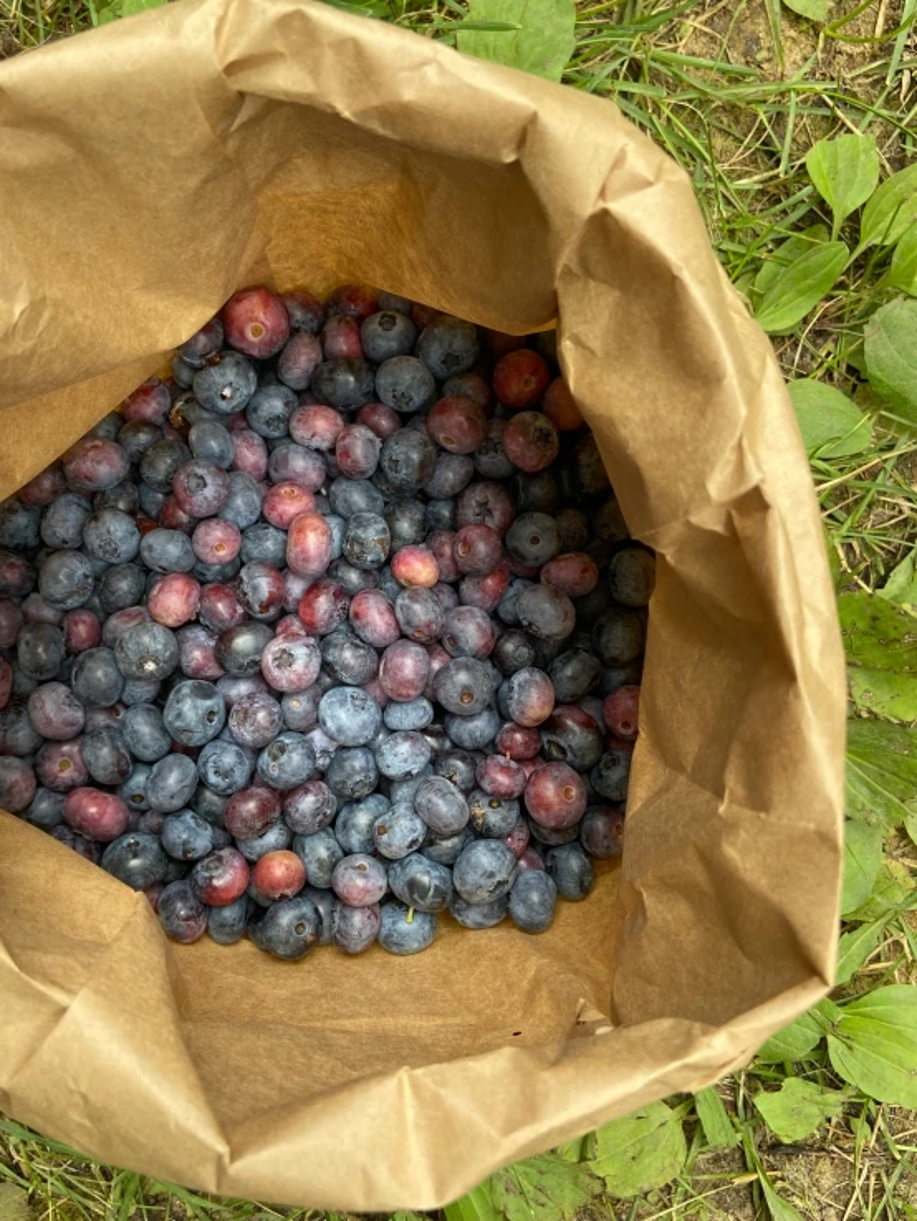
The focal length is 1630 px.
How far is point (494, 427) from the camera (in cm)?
39.0
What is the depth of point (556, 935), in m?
0.373
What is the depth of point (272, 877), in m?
0.376
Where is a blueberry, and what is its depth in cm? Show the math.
Position in the image: (287, 928)
Edge pixels: (252, 940), (318, 917)
Apparent size = √((318 - 252)² + (940 - 917)²) = 70 px
Real size ≈ 1.6 cm
Distance = focal length × real size / apparent size = 1630 × 1.6 / 70 = 37.3 cm
